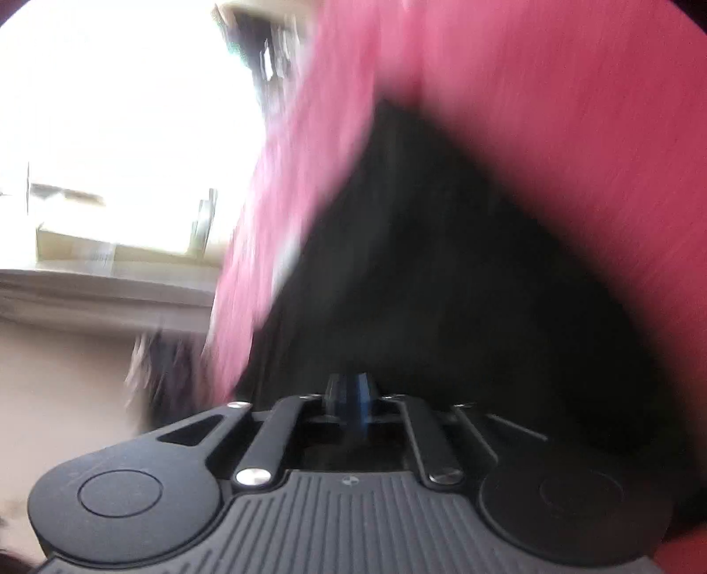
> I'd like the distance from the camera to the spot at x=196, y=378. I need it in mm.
576
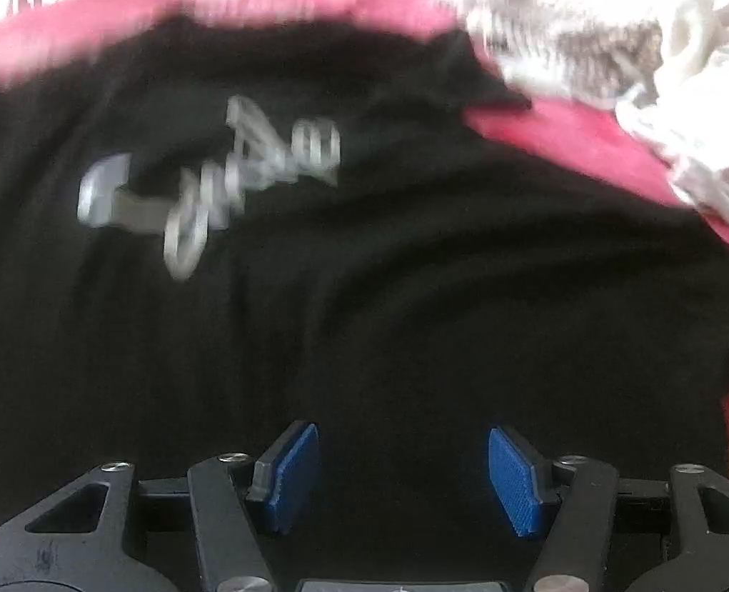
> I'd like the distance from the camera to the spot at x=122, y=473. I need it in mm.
91
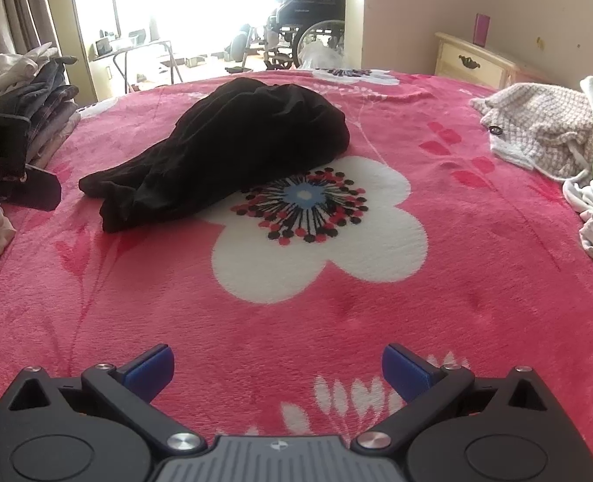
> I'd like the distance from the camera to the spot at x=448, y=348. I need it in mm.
187
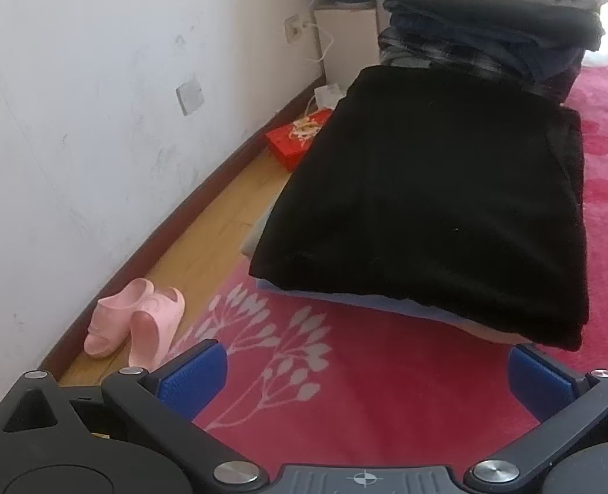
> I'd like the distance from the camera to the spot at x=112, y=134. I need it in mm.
914
